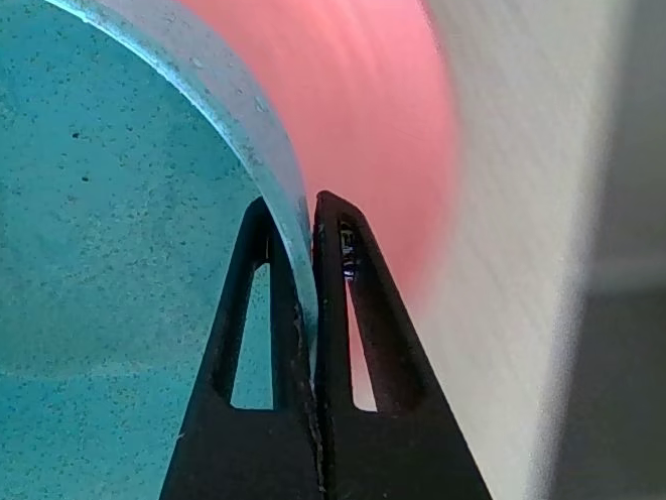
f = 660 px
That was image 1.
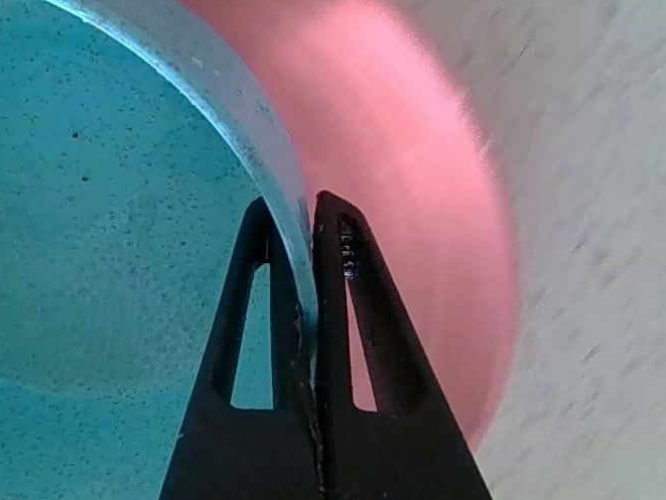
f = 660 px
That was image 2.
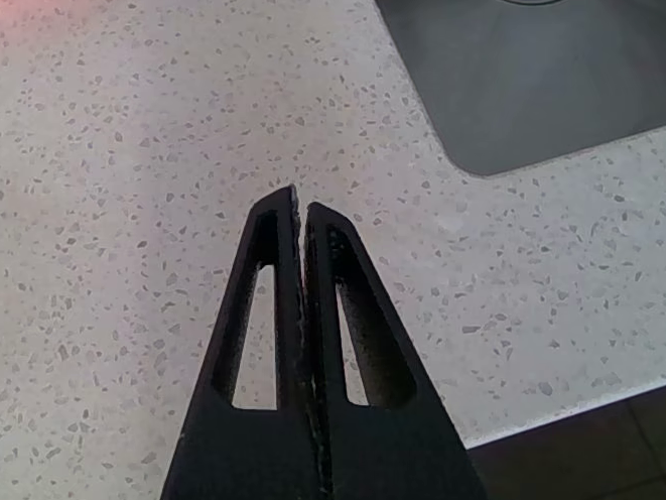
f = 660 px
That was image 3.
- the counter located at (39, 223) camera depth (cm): 26.2
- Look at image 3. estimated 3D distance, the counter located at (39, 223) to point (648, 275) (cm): 25.1
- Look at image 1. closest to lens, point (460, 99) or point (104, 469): point (104, 469)
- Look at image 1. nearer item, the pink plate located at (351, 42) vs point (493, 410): pink plate located at (351, 42)
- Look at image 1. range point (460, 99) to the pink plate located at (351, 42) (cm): 3.9
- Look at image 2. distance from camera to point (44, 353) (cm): 17.7
